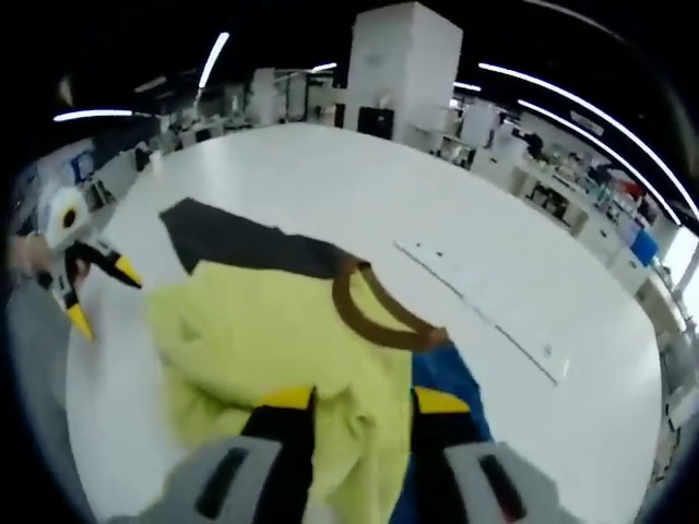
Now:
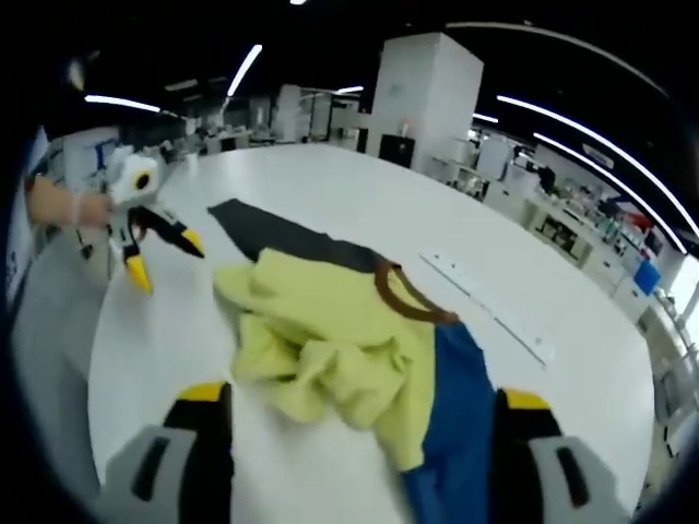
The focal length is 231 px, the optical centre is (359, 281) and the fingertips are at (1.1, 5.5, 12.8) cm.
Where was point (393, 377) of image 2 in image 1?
[347, 449]
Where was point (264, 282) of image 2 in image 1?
[192, 316]
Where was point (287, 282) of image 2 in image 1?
[219, 311]
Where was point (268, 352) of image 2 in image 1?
[191, 417]
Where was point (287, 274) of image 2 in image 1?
[221, 298]
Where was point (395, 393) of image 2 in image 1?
[348, 474]
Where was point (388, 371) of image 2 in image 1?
[341, 438]
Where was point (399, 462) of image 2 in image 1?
out of view
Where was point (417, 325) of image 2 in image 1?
[387, 354]
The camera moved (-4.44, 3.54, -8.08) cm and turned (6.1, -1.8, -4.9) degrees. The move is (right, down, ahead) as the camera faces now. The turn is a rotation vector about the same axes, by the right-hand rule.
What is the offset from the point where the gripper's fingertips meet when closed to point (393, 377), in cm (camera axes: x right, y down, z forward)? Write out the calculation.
Match in image 1: (347, 449)
Lens distortion: too large to triangulate
Depth ≈ 19.7 cm
Right of the camera ≈ 3.1 cm
Down from the camera ≈ 8.8 cm
Offset = (right, down, depth) − fingertips = (3.1, 8.8, 19.7) − (1.1, 5.5, 12.8) = (2.0, 3.3, 6.9) cm
Between the fingers? no
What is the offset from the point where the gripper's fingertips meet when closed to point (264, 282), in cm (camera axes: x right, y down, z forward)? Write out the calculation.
Match in image 1: (192, 316)
Lens distortion: too large to triangulate
Depth ≈ 24.7 cm
Right of the camera ≈ -10.7 cm
Down from the camera ≈ 0.1 cm
Offset = (right, down, depth) − fingertips = (-10.7, 0.1, 24.7) − (1.1, 5.5, 12.8) = (-11.8, -5.4, 11.9) cm
Between the fingers? no
